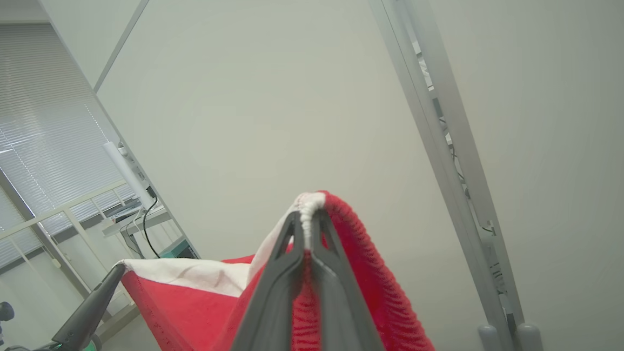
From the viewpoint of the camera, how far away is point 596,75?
32.8 centimetres

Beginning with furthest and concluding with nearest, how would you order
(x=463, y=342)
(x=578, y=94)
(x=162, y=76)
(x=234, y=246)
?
1. (x=234, y=246)
2. (x=162, y=76)
3. (x=463, y=342)
4. (x=578, y=94)

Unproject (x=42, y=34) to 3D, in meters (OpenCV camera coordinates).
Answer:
(-1.855, -0.974, 1.676)

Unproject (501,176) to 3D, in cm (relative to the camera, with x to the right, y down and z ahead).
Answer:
(30.6, 0.1, 43.6)

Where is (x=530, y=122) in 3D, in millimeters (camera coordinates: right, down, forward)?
(317, -77, 387)

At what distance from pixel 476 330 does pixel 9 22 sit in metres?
2.817

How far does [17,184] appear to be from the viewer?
62.71 inches

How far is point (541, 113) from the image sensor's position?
1.233 ft

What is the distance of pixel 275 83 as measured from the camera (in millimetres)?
565

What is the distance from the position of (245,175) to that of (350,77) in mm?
390

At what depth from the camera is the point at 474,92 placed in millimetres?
408

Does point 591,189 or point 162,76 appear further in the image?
point 162,76

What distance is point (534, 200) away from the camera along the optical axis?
1.387 ft

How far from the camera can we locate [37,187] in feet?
5.435

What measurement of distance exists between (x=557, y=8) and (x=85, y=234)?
98.44 inches

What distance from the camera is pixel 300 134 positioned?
1.928 feet

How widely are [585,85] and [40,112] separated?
2.612 meters

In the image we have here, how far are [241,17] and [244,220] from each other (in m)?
0.534

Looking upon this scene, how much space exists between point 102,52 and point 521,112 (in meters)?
1.087

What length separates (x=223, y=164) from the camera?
747 millimetres

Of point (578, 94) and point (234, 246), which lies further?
point (234, 246)

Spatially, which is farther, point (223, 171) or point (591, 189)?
point (223, 171)

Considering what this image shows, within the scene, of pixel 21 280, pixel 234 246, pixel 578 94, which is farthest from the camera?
pixel 21 280
